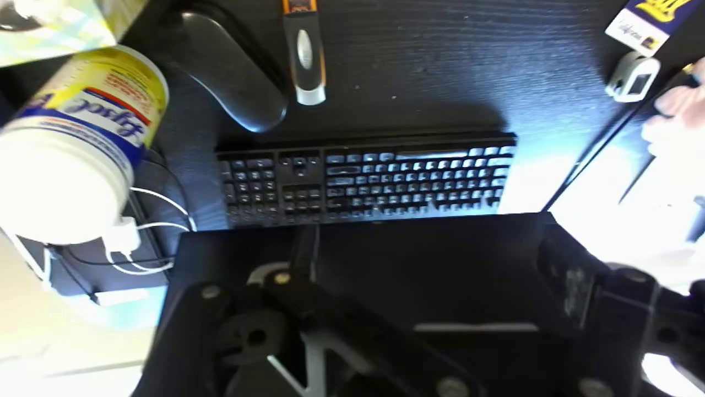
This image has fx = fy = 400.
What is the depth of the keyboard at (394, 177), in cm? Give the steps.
Physical size: about 42.3 cm
Edges: (223, 187), (508, 172)
Size in pixels = sqrt((508 - 223)^2 + (187 - 172)^2) = 285 px
Depth = focal length * physical size / size in pixels = 400 * 42.3 / 285 = 59.4 cm
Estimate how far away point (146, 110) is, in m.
0.42
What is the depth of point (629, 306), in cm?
9.5
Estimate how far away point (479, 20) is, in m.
0.49
